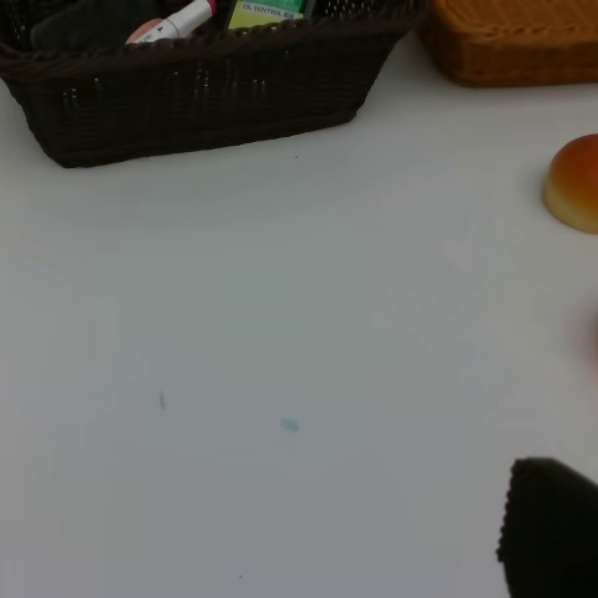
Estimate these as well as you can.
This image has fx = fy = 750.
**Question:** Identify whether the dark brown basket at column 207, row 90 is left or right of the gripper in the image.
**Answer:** left

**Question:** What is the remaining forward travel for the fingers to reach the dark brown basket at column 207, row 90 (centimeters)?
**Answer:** 41.3 centimeters

